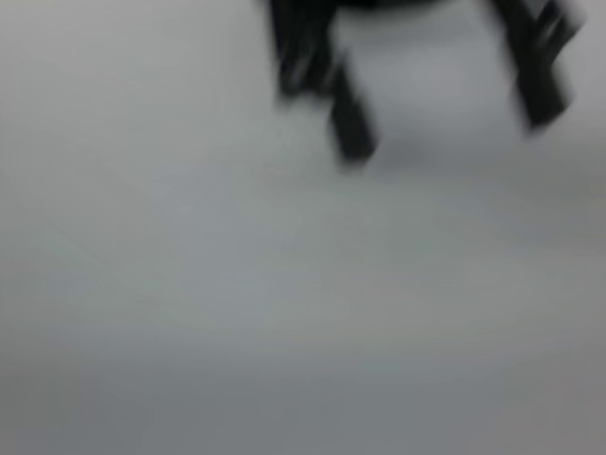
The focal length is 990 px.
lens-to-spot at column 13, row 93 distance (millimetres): 469
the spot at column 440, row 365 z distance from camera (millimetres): 367
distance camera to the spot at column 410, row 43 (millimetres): 466
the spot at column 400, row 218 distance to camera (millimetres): 407
